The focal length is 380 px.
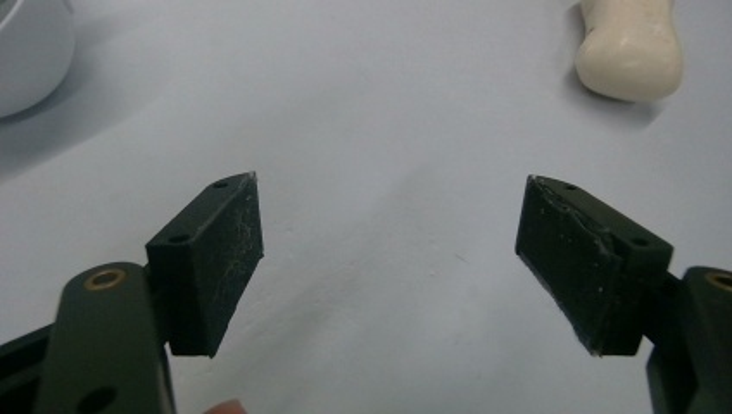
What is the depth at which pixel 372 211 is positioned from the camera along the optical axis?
0.17 metres

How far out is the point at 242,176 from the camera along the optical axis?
10.0cm

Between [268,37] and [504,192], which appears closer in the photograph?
[504,192]

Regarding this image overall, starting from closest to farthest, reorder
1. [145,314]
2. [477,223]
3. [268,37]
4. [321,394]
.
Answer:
1. [145,314]
2. [321,394]
3. [477,223]
4. [268,37]

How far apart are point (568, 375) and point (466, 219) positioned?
0.239ft

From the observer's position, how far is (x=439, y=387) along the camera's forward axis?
5.49 inches

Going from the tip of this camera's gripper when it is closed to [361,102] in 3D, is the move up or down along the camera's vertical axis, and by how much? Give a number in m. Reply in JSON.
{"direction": "up", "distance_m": 0.049}

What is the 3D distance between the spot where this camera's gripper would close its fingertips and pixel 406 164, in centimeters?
7.5

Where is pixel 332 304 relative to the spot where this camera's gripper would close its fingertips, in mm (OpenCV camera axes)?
(-18, 43, 41)

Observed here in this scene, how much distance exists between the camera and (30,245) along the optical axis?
0.488 feet

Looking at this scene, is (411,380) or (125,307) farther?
(411,380)

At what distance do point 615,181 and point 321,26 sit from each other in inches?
6.98

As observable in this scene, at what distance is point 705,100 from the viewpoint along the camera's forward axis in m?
0.21

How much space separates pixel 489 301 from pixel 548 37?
0.17 metres

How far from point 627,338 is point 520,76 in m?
0.17

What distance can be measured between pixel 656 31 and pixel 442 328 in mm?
182

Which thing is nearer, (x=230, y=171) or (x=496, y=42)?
(x=230, y=171)

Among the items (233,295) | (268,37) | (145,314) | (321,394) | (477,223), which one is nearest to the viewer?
(145,314)

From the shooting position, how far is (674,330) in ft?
0.22

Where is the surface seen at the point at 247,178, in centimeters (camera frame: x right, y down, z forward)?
(-3.1, -0.8, 9.9)

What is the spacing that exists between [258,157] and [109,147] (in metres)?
0.07

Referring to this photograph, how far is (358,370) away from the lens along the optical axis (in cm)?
14.0

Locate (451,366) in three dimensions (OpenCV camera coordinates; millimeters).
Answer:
(33, 61, 143)

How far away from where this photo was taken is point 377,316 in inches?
5.84

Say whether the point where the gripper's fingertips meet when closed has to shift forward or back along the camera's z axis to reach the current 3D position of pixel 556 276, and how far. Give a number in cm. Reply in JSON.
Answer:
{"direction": "back", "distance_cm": 1.8}

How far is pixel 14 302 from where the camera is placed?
139 mm

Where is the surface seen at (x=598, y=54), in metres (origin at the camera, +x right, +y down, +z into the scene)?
(0.118, -0.078, 0.189)
